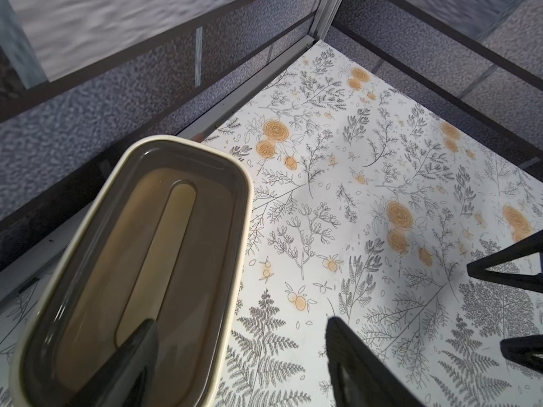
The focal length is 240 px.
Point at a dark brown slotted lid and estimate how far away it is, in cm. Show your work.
Position in the image: (152, 263)
Endpoints: (69, 258), (223, 318)
Size in the image = √((223 - 69)² + (318 - 258)²) = 165 px
True size ≈ 10.9 cm
Depth = focal length × true size / size in the image = 240 × 10.9 / 165 = 15.9 cm
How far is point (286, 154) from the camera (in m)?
0.342
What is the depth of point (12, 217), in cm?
20.3
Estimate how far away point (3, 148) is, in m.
0.168
